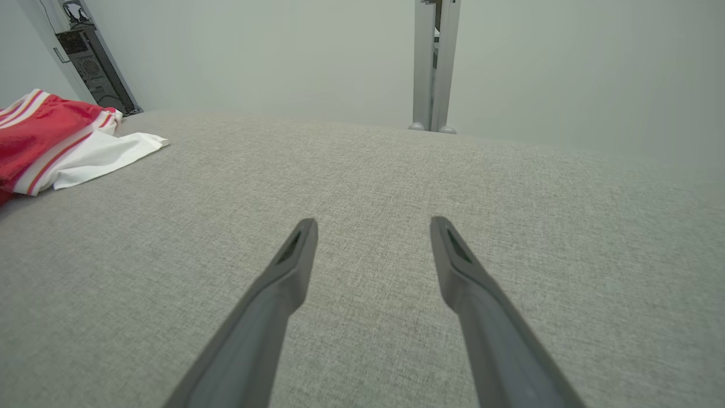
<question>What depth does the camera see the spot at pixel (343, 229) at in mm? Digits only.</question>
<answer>196</answer>
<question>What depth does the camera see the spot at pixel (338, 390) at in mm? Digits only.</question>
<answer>123</answer>
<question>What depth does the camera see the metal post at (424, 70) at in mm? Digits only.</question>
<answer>573</answer>
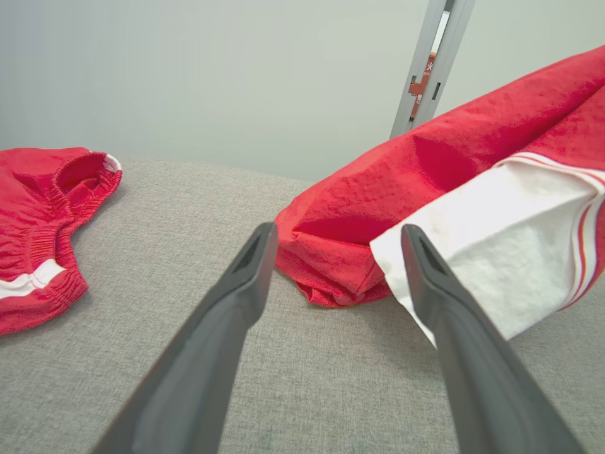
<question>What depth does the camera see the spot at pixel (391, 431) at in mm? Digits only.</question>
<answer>171</answer>
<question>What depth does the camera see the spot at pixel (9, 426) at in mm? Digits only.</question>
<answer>154</answer>
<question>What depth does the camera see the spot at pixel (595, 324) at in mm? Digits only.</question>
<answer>256</answer>
